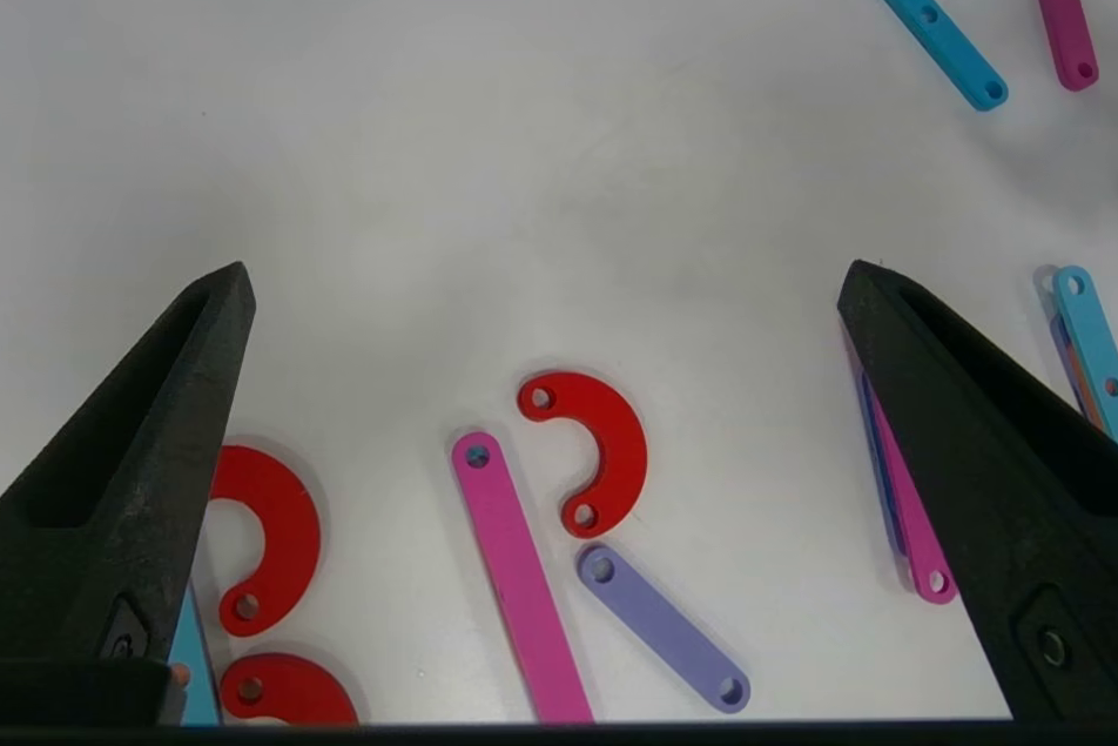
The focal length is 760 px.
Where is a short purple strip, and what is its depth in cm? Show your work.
Pixel: (664, 627)
Edge pixels: (581, 550), (745, 705)
Size in the image = sqrt((745 - 581)^2 + (705 - 550)^2) = 226 px
Physical size: about 9.2 cm
Distance = focal length * physical size / size in the image = 760 * 9.2 / 226 = 30.9 cm
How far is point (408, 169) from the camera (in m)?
0.328
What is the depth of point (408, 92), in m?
0.336
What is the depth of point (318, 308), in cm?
30.9
